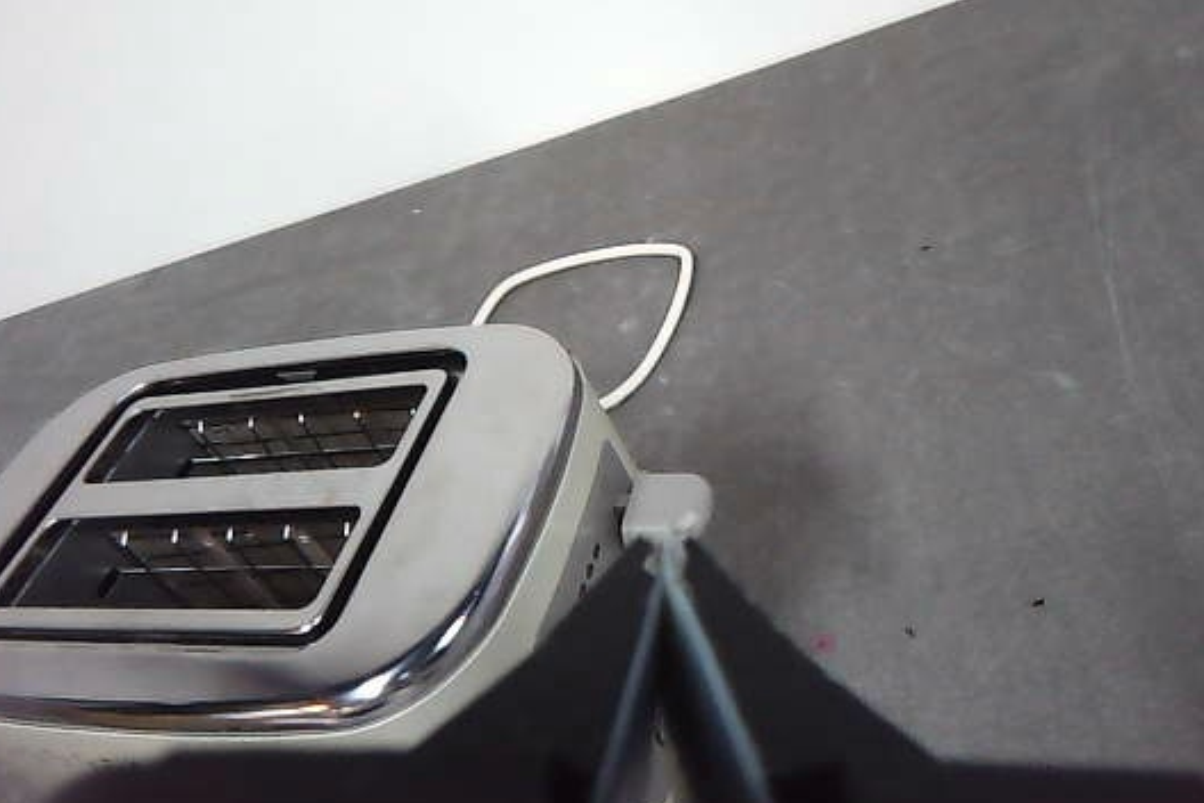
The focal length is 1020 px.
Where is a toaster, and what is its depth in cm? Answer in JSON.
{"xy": [274, 500], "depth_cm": 32.7}
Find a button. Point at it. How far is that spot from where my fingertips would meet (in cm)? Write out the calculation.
Where the fingertips would meet: at (681, 556), depth ~ 13.4 cm
Button: at (666, 505), depth ~ 34.2 cm
Forward = object depth - fingertip depth = 34.2 - 13.4 = 20.8 cm
Right of the fingertips ~ -0.5 cm
Down from the fingertips ~ 2.3 cm
Straight-line distance = sqrt(forward**2 + right**2 + down**2) = sqrt(20.8**2 + (-0.5)**2 + 2.3**2) = 20.9 cm
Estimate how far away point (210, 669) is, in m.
0.290
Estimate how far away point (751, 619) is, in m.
0.106
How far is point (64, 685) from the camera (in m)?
0.305
